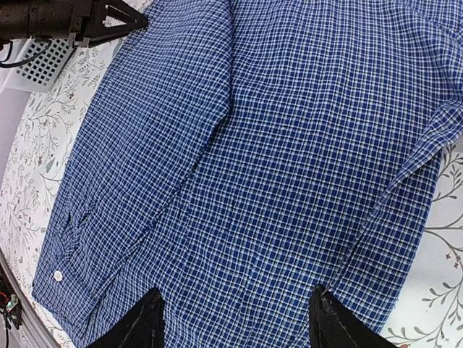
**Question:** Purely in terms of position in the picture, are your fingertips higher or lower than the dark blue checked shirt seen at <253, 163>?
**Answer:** lower

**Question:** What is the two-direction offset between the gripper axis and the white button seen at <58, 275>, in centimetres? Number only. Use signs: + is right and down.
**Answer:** [-21.0, 12.1]

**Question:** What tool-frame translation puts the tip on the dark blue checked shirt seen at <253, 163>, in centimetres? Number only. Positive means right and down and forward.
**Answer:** [1.5, -1.4, 11.0]

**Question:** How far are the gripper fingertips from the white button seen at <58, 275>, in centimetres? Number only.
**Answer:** 25.9

